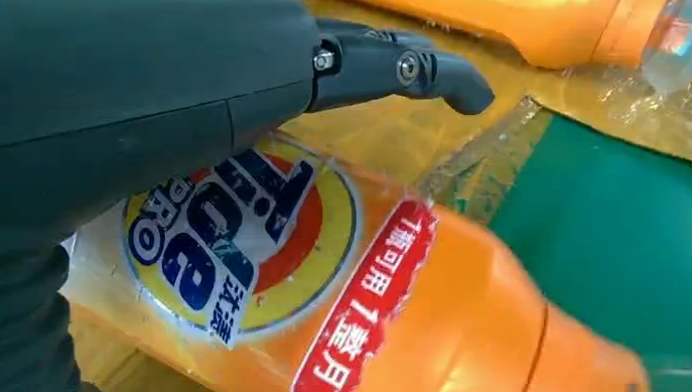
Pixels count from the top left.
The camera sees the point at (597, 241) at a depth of 7.9 inches.
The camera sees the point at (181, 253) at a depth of 4.7 inches.
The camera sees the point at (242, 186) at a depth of 4.7 inches.
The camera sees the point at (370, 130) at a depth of 9.9 inches.
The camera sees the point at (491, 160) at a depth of 9.2 inches.
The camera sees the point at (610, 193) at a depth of 8.7 inches.
